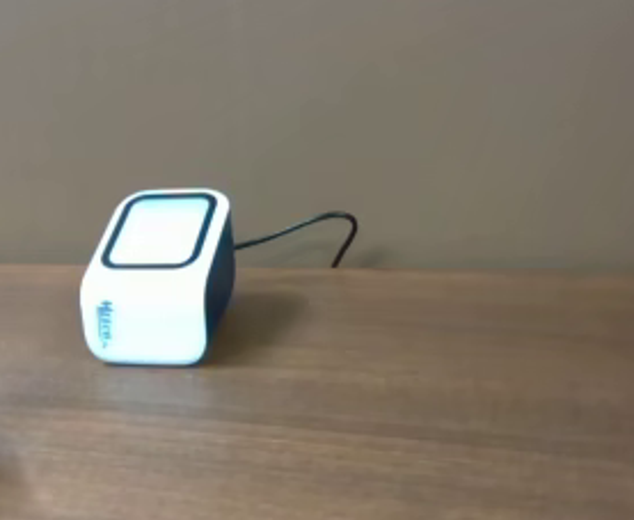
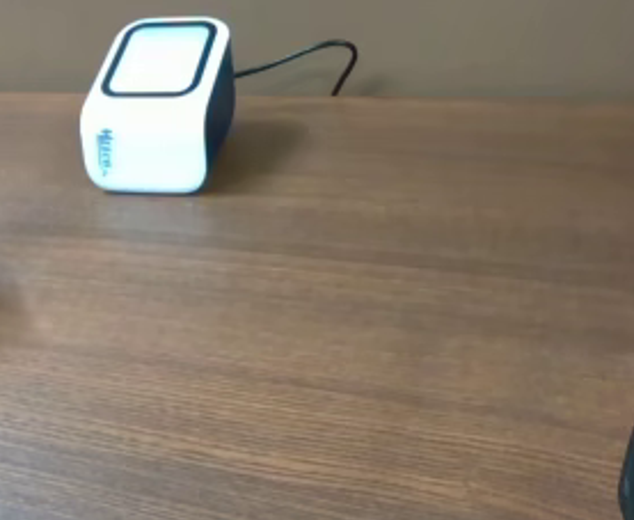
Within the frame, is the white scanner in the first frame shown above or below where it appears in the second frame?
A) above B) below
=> B
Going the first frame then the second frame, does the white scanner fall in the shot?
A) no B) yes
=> A
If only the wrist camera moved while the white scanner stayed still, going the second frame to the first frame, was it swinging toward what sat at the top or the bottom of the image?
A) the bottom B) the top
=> B
